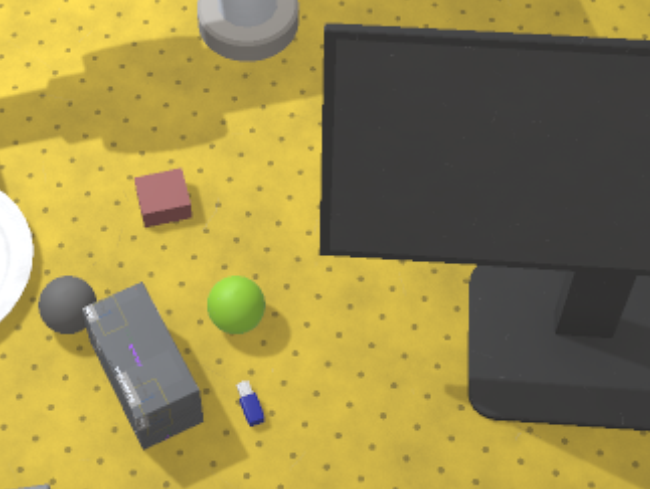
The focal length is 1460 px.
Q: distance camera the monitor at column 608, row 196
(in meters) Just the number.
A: 1.19
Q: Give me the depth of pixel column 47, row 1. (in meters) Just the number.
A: 1.64
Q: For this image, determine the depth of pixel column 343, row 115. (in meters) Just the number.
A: 1.12
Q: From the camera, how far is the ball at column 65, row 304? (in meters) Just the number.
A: 1.38
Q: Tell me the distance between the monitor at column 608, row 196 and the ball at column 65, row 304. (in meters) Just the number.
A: 0.52
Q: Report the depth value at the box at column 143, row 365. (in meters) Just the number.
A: 1.33
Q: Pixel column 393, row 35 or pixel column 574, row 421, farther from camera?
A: pixel column 574, row 421
